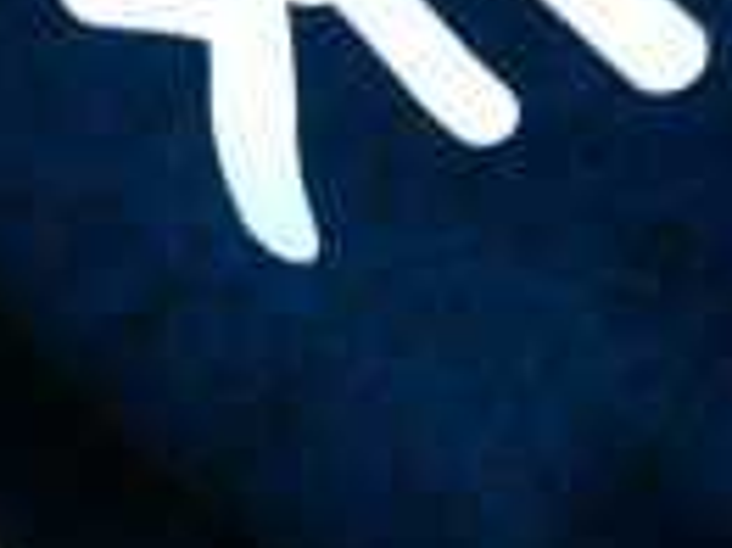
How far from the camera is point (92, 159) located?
4.30 inches

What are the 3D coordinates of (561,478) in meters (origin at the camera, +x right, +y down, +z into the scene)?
(0.017, 0.018, 0.113)

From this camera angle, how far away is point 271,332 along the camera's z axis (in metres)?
0.106

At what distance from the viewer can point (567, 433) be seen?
0.112 m

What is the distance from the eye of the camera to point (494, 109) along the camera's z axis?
13.3 cm

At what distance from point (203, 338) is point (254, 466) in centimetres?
1.1

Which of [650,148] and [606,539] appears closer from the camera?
[606,539]

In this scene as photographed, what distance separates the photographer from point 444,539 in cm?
9.5

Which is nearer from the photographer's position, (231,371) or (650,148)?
(231,371)

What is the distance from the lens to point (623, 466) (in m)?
0.106

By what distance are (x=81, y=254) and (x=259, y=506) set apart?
0.024m

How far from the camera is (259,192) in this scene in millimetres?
115

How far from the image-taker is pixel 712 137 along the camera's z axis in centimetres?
13.3

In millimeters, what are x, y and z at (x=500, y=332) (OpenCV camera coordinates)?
(13, 6, 123)

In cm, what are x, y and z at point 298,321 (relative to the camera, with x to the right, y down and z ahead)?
(-0.6, 0.4, 11.1)

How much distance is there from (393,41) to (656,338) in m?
0.041

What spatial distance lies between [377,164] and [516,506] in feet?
0.120

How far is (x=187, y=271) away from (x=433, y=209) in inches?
1.23

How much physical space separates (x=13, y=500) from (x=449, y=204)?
0.175 ft

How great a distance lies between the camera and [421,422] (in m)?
0.113
